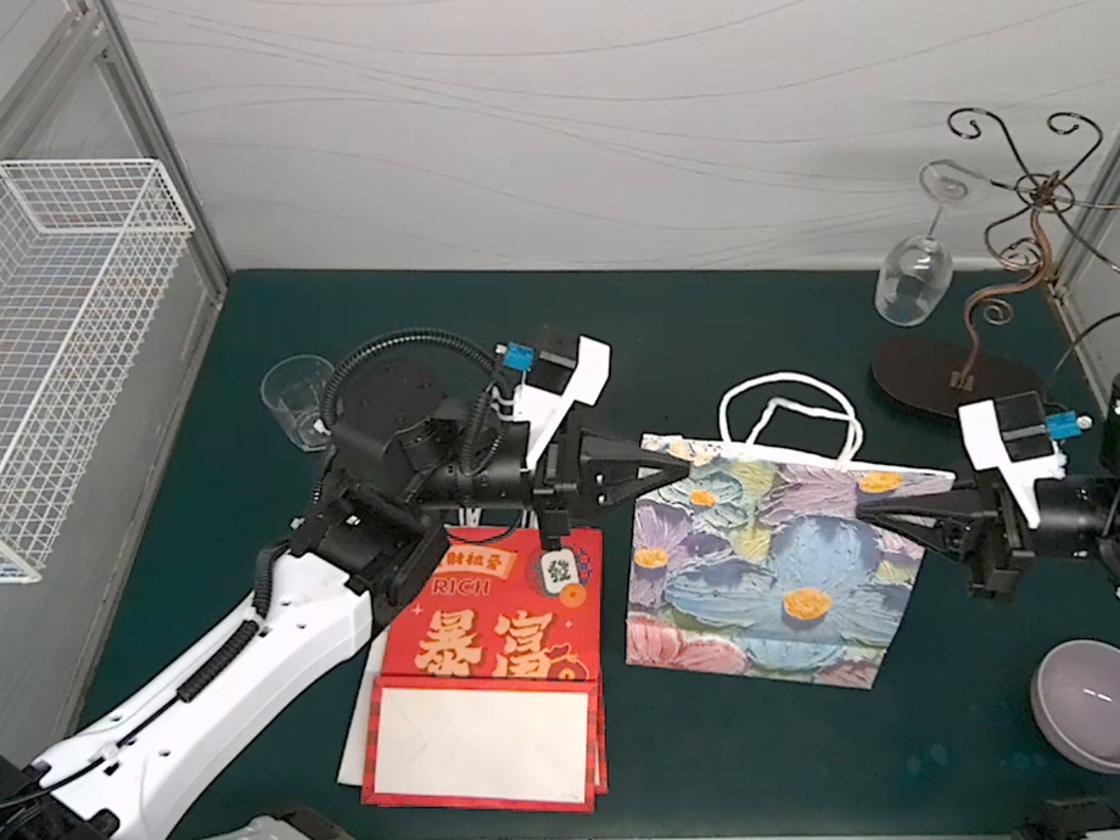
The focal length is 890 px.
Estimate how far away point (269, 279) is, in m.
1.236
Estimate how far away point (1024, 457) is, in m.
0.531
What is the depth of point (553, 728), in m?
0.810
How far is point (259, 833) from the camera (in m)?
0.622
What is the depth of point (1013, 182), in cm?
87.8
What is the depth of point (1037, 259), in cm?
93.1
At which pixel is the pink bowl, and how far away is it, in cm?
(1096, 705), 84.6 cm
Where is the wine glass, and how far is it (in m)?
(913, 276), 0.966 m
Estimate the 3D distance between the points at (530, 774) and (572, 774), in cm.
3.8
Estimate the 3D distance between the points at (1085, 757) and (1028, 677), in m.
0.083
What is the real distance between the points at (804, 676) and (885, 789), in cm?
17.0
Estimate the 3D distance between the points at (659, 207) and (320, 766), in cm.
74.5
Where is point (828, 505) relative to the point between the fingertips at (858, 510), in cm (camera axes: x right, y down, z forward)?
-2.2, -0.4, -0.2
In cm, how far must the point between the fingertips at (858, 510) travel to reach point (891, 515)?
2.3
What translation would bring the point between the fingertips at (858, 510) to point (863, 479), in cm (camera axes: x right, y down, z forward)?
-0.5, -2.6, -3.0
